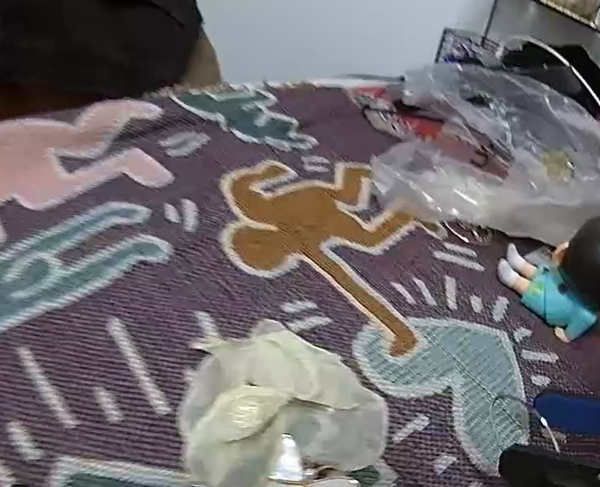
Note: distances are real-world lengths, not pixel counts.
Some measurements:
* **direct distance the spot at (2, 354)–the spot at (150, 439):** 3 in
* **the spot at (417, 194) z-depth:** 14 in
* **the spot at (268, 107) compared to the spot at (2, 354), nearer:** The spot at (2, 354)
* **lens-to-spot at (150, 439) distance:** 8 in
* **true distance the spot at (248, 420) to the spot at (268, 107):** 13 in
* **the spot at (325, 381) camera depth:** 9 in
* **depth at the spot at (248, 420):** 8 in
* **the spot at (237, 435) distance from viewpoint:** 8 in
